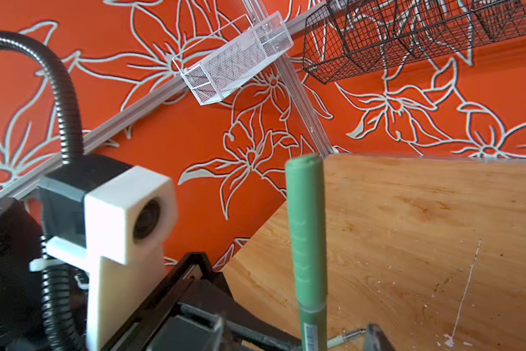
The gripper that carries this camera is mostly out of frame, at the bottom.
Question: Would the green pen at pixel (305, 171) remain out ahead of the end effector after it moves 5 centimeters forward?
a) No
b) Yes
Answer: a)

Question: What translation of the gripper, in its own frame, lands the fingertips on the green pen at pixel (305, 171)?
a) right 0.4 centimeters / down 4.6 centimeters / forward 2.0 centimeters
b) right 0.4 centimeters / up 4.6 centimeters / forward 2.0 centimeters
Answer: b)

